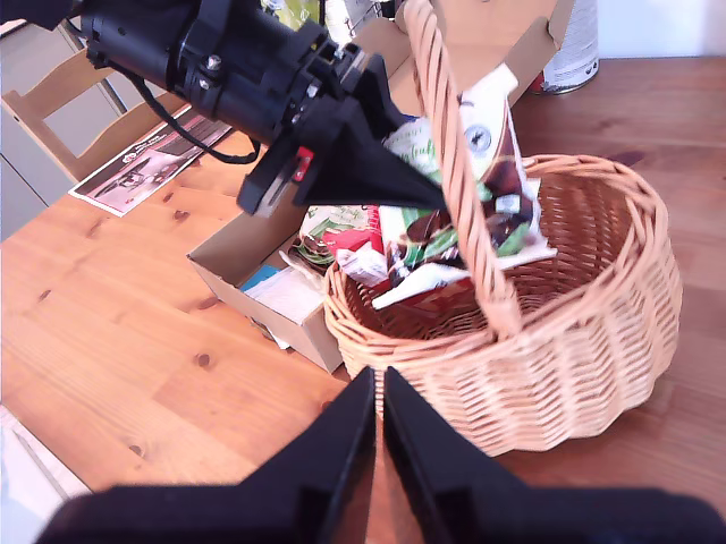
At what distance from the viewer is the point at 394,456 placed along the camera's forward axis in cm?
10.7

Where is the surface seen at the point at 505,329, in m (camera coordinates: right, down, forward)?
(0.063, 0.025, 0.239)

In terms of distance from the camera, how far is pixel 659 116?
0.559 m

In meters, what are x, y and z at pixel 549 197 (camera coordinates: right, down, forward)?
(0.129, -0.055, 0.370)

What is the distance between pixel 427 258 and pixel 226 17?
0.514 feet

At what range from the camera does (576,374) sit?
0.263 metres

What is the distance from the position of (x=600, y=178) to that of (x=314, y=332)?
9.21 inches

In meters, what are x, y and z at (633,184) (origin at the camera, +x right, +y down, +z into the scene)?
(0.162, -0.056, 0.318)

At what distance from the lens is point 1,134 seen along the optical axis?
203.3 cm

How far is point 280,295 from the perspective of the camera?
1.734ft

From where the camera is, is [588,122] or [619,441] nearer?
[619,441]

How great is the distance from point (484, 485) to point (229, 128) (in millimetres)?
903

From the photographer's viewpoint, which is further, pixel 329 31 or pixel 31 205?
pixel 31 205

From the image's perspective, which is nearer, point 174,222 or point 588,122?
point 588,122

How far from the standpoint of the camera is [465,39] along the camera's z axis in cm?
60.7

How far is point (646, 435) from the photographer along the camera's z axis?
33.0 cm

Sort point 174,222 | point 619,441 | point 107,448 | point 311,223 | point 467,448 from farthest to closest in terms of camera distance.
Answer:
point 174,222, point 311,223, point 107,448, point 619,441, point 467,448

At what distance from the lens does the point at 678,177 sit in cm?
48.6

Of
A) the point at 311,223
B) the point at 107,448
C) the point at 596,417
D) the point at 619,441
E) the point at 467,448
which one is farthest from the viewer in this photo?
the point at 311,223

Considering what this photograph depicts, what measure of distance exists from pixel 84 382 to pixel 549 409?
0.470 meters

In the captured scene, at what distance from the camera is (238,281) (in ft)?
1.890

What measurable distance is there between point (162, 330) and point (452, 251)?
0.395 meters

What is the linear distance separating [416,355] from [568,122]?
1.472 ft
